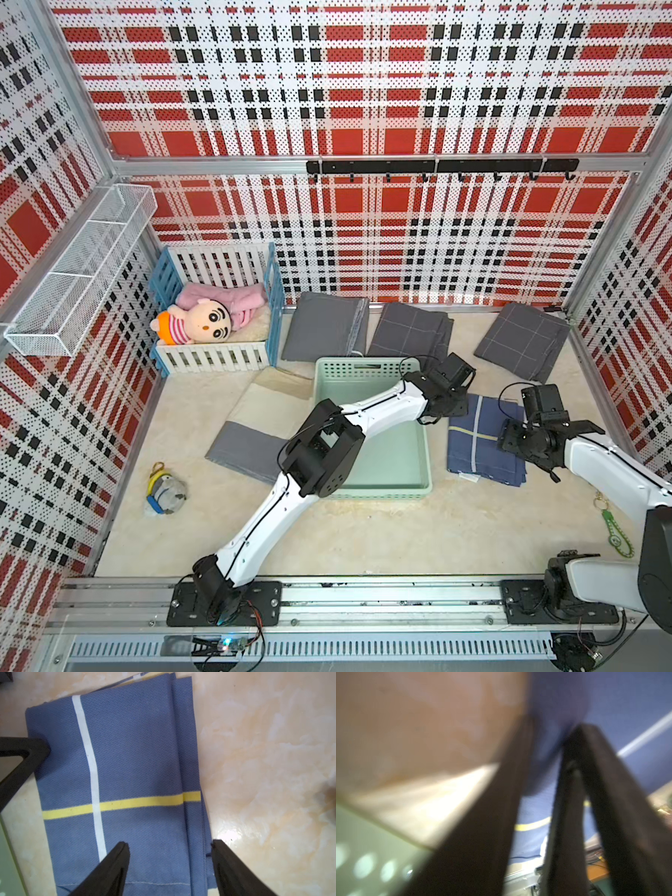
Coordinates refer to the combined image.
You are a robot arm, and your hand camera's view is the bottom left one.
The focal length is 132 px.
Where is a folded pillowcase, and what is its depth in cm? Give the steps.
Location: (133, 761)
Edge pixels: (40, 803), (199, 782)
Size in pixels = √((199 − 40)² + (803 − 782)²) = 160 px
Real size ≈ 17.1 cm
Distance from the camera = focal length × real size / size in pixels = 132 × 17.1 / 160 = 14.1 cm
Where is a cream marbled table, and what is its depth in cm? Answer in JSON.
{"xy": [265, 761], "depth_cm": 12.5}
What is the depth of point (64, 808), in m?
0.140
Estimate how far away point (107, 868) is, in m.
0.069
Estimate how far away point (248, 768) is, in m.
0.127
